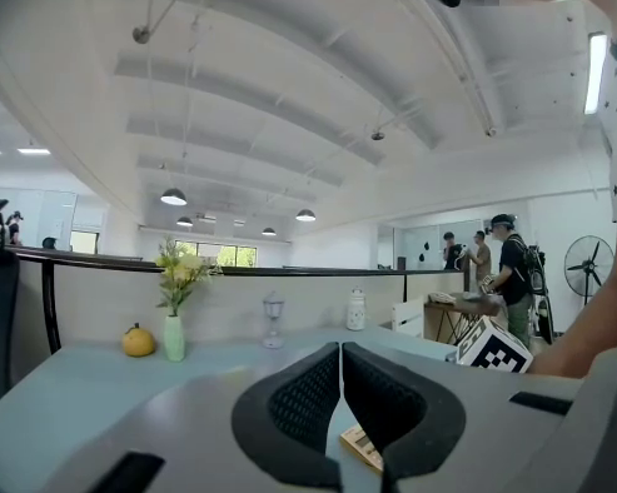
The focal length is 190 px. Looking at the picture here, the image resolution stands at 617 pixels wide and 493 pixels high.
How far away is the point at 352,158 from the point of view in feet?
13.858

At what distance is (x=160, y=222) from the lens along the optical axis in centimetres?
515.1

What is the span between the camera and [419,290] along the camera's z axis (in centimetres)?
136.6

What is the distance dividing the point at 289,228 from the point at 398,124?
4.548 m

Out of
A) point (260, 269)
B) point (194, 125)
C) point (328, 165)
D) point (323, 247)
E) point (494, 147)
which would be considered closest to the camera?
point (260, 269)

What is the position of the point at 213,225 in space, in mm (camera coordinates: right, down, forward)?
(-3117, -676, 5971)

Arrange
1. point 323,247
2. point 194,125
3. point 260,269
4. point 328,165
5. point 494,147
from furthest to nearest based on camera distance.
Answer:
1. point 323,247
2. point 328,165
3. point 194,125
4. point 494,147
5. point 260,269

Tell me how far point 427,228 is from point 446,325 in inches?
169.01

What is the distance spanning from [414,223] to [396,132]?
109.12 inches

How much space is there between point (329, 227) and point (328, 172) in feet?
5.484

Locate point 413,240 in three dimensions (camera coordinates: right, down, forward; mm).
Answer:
(3162, -185, 5154)

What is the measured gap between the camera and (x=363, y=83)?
6.955 ft

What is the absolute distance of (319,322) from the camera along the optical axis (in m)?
0.842

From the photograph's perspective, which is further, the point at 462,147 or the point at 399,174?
the point at 399,174

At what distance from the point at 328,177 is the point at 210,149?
3.086 meters

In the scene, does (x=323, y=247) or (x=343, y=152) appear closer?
(x=343, y=152)

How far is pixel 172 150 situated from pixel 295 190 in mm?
3524

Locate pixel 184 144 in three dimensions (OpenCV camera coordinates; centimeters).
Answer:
(-271.7, -217.6, 351.9)

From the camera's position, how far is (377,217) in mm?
4449

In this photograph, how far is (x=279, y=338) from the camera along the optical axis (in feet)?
2.047

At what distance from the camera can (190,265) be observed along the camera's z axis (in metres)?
0.499

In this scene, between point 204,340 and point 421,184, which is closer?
point 204,340

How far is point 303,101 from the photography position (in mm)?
2864
